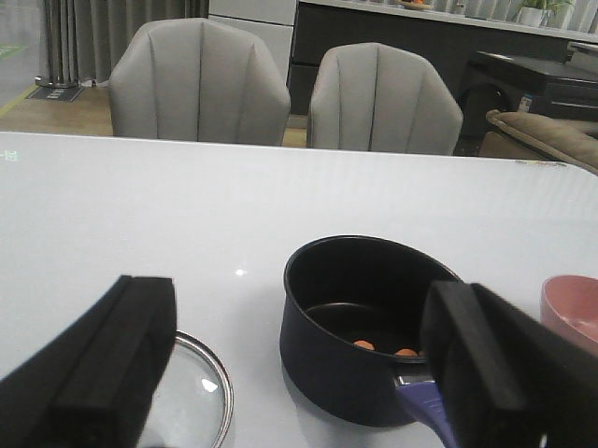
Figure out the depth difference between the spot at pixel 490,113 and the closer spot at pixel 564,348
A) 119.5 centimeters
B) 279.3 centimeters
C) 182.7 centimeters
C) 182.7 centimeters
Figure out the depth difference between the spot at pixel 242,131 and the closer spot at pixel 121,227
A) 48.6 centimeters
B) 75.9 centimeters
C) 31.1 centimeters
B) 75.9 centimeters
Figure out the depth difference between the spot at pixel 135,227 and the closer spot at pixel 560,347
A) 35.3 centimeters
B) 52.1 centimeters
B) 52.1 centimeters
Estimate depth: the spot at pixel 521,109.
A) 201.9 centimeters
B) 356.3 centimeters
A) 201.9 centimeters
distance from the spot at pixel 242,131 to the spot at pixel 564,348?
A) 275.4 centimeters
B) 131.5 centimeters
B) 131.5 centimeters
